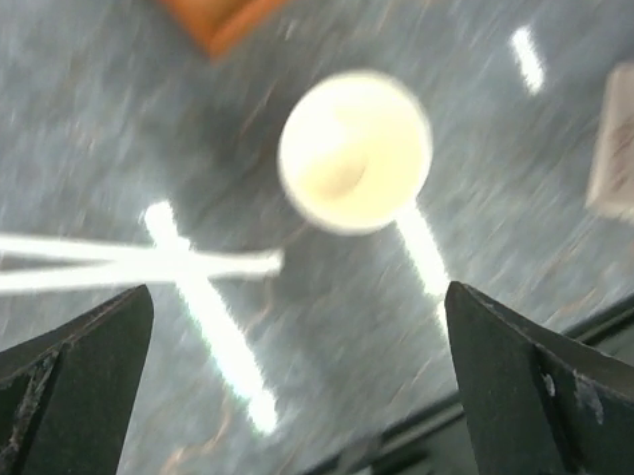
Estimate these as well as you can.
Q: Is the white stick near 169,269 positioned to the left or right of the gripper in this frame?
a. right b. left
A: b
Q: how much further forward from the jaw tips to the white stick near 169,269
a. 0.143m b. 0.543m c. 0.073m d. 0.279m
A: a
